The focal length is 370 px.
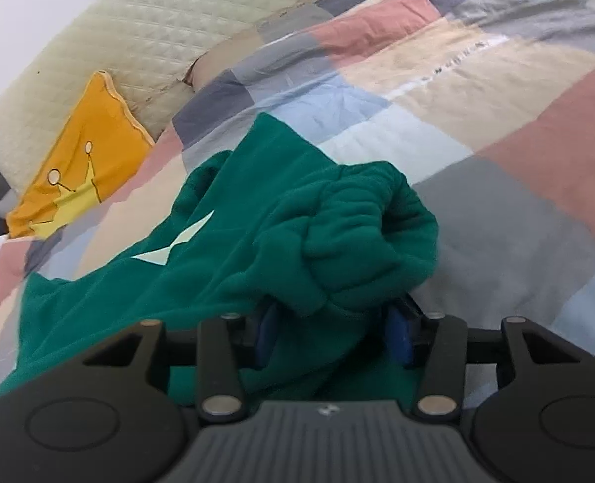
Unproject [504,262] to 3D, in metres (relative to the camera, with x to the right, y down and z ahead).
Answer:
(0.125, 0.015, 0.198)

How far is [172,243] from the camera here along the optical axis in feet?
1.012

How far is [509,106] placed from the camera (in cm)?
31.8

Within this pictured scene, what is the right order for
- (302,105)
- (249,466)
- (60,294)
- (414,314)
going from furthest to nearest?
1. (302,105)
2. (60,294)
3. (414,314)
4. (249,466)

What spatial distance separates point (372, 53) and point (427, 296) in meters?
0.553

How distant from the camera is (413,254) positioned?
13.4 cm

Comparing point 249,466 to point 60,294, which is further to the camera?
point 60,294

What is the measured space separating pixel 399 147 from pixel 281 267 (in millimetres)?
282

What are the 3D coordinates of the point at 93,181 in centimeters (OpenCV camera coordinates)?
(-53.2, -14.4, 83.9)

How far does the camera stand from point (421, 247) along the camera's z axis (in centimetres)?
13.6

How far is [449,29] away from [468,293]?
1.812ft

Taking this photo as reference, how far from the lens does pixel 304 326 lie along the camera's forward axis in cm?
13.4

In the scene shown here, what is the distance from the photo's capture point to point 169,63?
0.911 meters

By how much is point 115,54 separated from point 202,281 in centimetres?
99.7

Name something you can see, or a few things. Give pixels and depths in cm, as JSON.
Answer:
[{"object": "patchwork duvet", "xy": [572, 144], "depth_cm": 23.1}, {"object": "bunched sleeve", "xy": [364, 233], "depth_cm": 11.8}]

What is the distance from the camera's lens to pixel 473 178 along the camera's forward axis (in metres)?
0.270

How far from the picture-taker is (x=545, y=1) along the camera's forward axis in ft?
1.421

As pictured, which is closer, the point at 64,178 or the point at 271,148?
the point at 271,148
